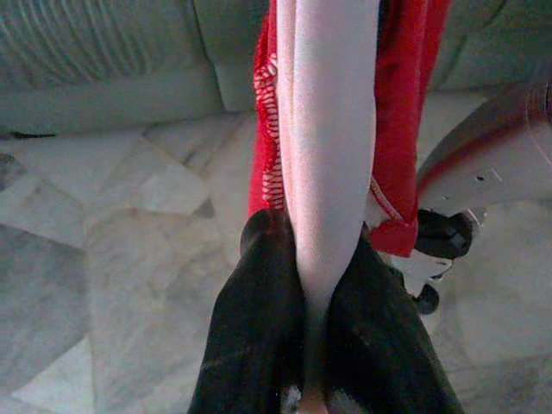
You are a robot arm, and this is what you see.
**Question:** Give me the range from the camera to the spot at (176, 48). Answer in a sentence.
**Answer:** I'd estimate 0.569 meters.

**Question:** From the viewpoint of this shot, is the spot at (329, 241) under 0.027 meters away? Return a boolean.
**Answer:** false

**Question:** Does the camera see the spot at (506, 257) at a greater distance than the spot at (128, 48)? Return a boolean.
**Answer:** true

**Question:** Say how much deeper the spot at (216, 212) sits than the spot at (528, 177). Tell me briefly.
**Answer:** Around 0.507 meters, I think.

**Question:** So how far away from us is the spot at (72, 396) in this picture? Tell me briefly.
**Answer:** Somewhere near 0.614 meters.

